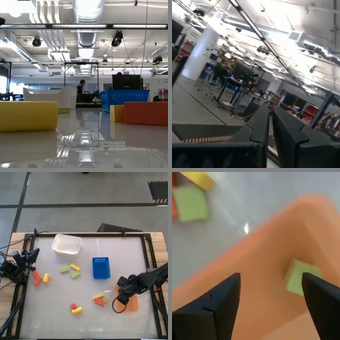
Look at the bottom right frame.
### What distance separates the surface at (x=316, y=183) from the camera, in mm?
around 169 mm

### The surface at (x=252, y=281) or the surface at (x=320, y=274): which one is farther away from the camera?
the surface at (x=252, y=281)

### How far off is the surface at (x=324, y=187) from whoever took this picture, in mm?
around 168 mm

